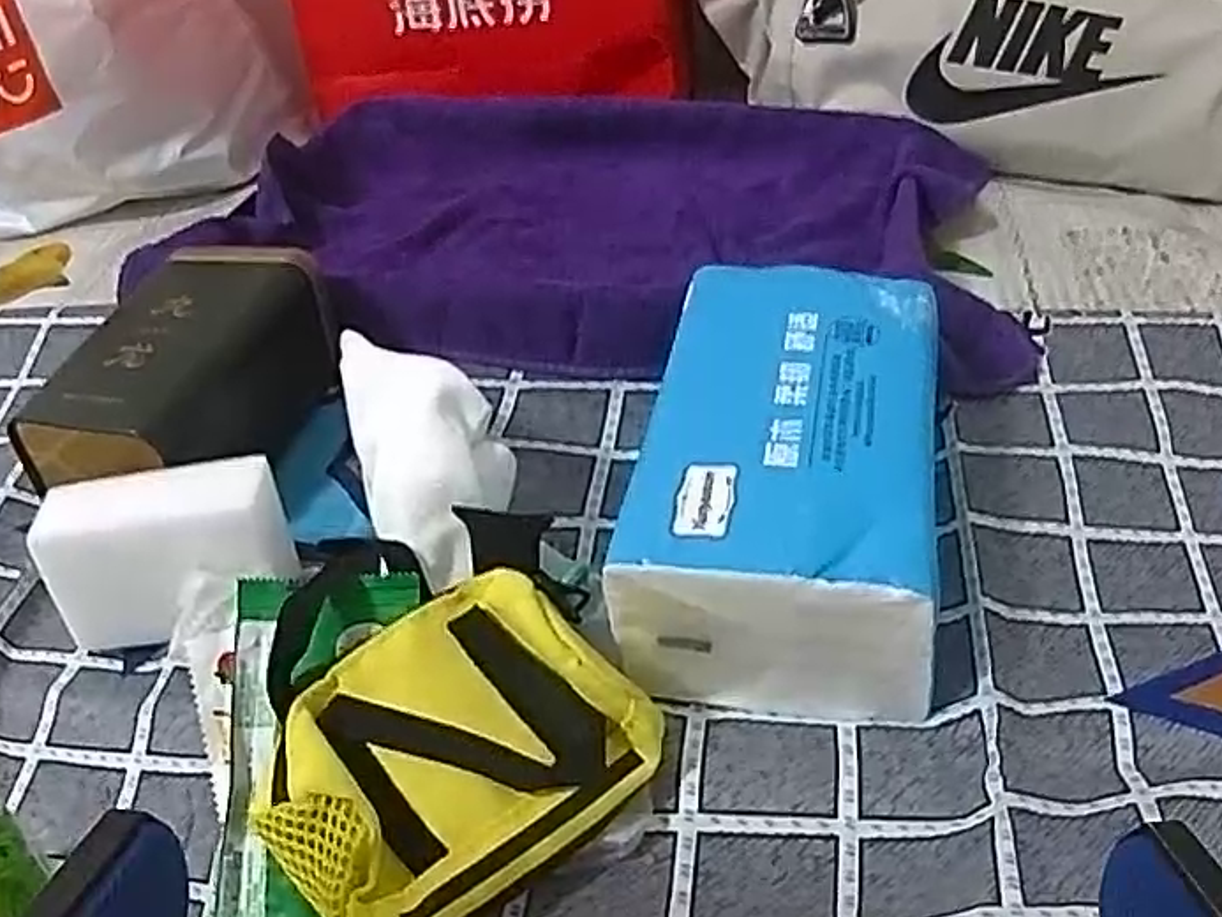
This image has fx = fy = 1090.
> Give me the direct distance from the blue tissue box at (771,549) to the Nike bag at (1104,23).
408 millimetres.
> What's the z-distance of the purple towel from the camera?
534 millimetres.
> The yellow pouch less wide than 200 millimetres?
Yep.
